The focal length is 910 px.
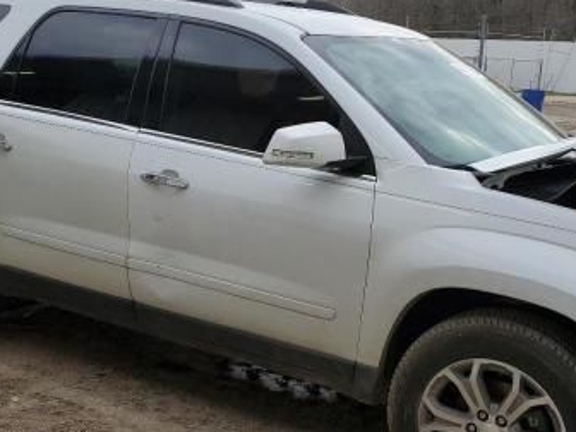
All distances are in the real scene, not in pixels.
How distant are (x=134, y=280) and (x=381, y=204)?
1309 millimetres

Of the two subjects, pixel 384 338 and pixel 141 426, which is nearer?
pixel 384 338

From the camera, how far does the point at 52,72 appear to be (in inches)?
178

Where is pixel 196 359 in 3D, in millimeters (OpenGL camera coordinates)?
(-504, -791, -5014)

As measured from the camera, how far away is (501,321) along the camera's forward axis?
3159 millimetres

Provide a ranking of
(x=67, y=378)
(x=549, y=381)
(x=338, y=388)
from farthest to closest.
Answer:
(x=67, y=378) → (x=338, y=388) → (x=549, y=381)

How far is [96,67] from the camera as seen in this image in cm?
438

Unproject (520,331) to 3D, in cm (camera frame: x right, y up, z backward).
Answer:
(81, -40, -310)

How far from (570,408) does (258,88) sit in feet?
6.03

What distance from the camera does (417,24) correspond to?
76.9 meters

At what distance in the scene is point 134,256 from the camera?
13.5 feet

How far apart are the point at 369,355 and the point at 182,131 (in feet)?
4.26

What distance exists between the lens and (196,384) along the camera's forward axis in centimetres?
465

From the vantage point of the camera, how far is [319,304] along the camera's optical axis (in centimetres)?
358

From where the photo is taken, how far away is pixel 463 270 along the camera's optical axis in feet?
10.4

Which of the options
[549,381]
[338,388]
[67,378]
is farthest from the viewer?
[67,378]

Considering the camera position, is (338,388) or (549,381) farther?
(338,388)

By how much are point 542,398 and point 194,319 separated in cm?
160

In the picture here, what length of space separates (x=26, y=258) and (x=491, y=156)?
2.34m

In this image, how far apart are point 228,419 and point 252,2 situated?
1.96 m

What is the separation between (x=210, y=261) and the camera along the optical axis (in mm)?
3862

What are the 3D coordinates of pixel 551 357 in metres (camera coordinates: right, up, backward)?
(0.89, -0.48, -3.01)

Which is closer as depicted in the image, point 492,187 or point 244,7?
point 492,187
